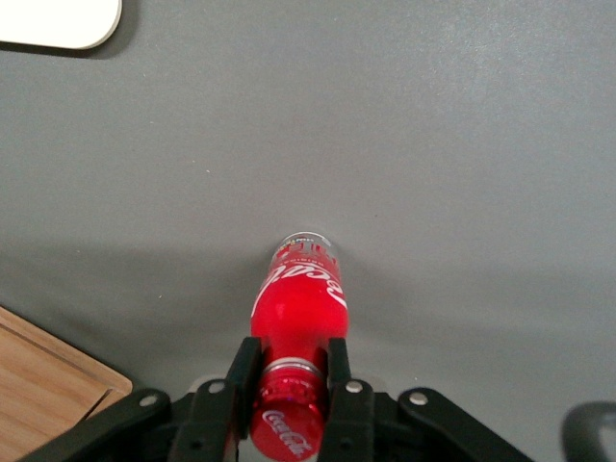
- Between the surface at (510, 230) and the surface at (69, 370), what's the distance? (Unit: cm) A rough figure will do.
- My estimate is 36 centimeters.
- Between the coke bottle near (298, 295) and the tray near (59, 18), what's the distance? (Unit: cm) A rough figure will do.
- My estimate is 26 centimeters.
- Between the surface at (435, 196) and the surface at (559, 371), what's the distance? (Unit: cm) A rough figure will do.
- My estimate is 20 centimeters.
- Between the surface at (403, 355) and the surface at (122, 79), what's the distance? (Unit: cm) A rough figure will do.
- My estimate is 31 centimeters.
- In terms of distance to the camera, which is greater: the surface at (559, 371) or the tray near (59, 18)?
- The surface at (559, 371) is further.
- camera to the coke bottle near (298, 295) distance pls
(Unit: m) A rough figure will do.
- Roughly 0.17 meters.
